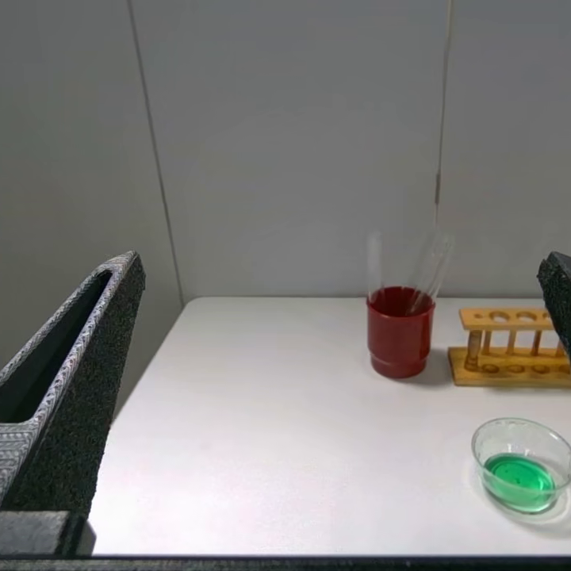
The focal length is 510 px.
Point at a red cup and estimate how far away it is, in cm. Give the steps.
Pixel: (396, 330)
Edges: (401, 286), (401, 377)
Span in the image = 377 - 286 = 91 px
True span ≈ 11.2 cm
Distance from the camera = focal length · true span / span in the image = 510 · 11.2 / 91 = 62.8 cm
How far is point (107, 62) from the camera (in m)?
0.684
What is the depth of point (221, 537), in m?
0.438
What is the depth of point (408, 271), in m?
0.788
